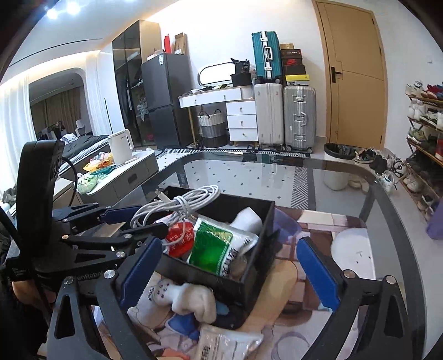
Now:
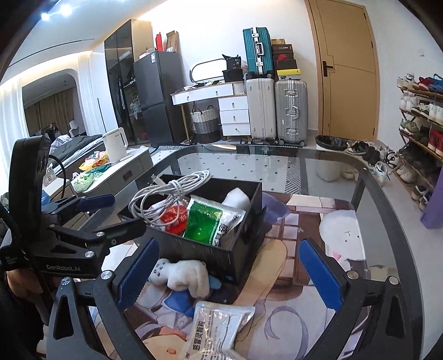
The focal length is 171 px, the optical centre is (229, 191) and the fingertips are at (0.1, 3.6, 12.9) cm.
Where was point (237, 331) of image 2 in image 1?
[244, 358]
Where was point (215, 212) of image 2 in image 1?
[225, 235]
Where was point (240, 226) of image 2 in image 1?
[252, 252]
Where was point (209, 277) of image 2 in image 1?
[216, 304]
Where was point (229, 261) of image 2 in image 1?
[240, 291]
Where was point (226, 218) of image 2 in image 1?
[237, 243]
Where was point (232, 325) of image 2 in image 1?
[239, 352]
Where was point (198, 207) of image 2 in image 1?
[206, 228]
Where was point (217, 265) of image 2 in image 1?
[225, 292]
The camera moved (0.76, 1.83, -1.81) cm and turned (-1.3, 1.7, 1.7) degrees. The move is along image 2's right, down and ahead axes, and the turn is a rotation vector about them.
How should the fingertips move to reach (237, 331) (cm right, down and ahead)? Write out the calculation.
Same point in image 1: (244, 358)
Lens distortion: too large to triangulate
Estimated depth ≈ 12.4 cm
Right of the camera ≈ 0.7 cm
Down from the camera ≈ 13.7 cm
From the fingertips = (right, down, depth) - fingertips = (0.7, 13.7, 12.4) - (0.1, 3.6, 12.9) = (0.6, 10.1, -0.5) cm
Between the fingers? no
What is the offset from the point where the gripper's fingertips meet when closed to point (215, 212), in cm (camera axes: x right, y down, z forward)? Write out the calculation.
Same point in image 1: (225, 235)
Lens distortion: small
With the camera's turn undone = (225, 235) rotated by (1.3, -1.7, -1.7) degrees = (221, 231)
Disparity in y = 231 - 212 = 19 px
Pixels from centre = 231 - 191 = 40 px
Depth = (focal length * move down - pixels from centre * move ahead) / disparity = (171 * 1.83 - 40 * (-1.81)) / 19 = (312.93 - (-72.4)) / 19 = 385.33 / 19 = 20.3 cm
Right of the camera = (x - centre x) * depth / focal length = (215 - 229) * 20.3 / 171 = -1.7 cm
Down from the camera = (y - centre y) * depth / focal length = (212 - 191) * 20.3 / 171 = 2.5 cm
From the fingertips = (right, down, depth) - fingertips = (-1.7, 2.5, 20.3) - (0.1, 3.6, 12.9) = (-1.8, -1.1, 7.4) cm
Between the fingers? no
